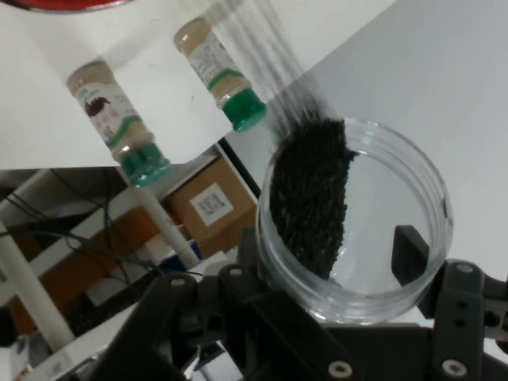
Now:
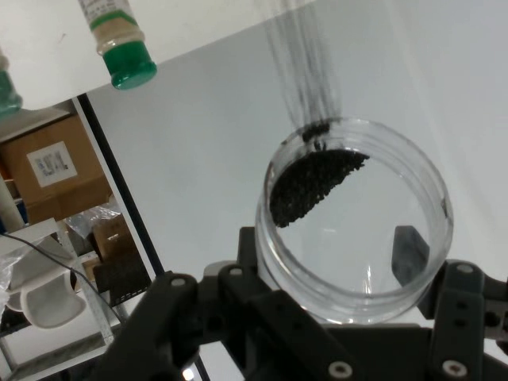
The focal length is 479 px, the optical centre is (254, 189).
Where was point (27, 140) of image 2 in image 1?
[187, 188]
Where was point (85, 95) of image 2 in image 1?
[223, 139]
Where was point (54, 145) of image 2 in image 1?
[210, 187]
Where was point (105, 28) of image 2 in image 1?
[218, 86]
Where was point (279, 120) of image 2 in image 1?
[406, 113]
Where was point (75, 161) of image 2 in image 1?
[229, 197]
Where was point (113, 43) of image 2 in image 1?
[228, 96]
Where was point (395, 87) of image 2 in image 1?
out of view
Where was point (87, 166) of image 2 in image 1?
[240, 199]
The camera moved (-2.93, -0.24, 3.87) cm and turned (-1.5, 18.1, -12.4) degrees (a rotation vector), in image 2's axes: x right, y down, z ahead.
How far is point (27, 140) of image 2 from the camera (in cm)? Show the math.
Match in image 1: (187, 188)
Lens distortion: small
Without the rotation = (187, 188) rotated by (1.5, -18.1, 12.4) degrees = (24, 141)
Parallax in x = 24 - 27 = -3 px, too small to triangulate
Depth by eye ≈ 121.5 cm
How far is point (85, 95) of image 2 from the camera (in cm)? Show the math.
Match in image 1: (223, 139)
Lens distortion: small
Without the rotation = (223, 139) rotated by (1.5, -18.1, 12.4) degrees = (78, 99)
Parallax in x = 78 - 85 = -7 px, too small to triangulate
Depth by eye ≈ 88.8 cm
